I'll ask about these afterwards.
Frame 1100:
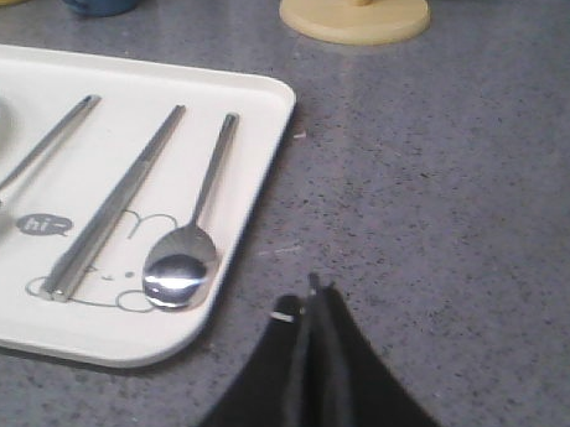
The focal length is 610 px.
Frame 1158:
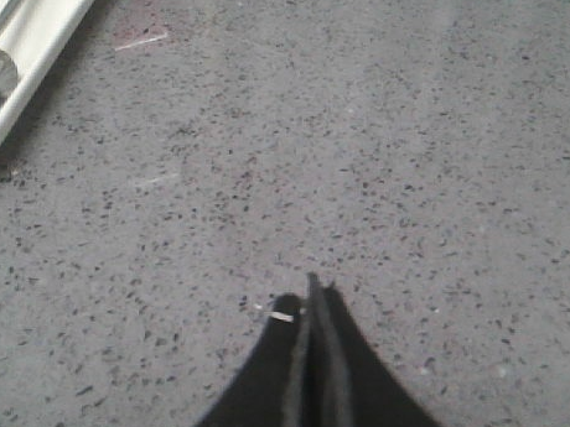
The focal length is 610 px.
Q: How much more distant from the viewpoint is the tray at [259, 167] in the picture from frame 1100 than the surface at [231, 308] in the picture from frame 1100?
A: Approximately 8.7 cm.
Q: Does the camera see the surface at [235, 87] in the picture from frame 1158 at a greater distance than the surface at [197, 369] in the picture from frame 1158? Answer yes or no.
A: yes
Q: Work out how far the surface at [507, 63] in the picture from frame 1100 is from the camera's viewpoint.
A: About 51.6 cm from the camera.
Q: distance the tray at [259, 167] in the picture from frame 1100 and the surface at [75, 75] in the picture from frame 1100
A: About 18.9 cm apart.
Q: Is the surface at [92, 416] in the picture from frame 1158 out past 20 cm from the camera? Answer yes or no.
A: no
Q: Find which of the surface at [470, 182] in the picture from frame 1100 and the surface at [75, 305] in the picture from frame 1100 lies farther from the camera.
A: the surface at [470, 182] in the picture from frame 1100
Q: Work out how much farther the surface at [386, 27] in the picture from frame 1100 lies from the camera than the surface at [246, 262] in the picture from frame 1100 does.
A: My estimate is 21.5 cm.
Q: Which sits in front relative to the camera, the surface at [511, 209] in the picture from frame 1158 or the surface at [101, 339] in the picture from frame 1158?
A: The surface at [101, 339] in the picture from frame 1158 is closer to the camera.
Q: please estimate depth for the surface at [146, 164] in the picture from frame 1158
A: Its depth is about 21.6 cm.
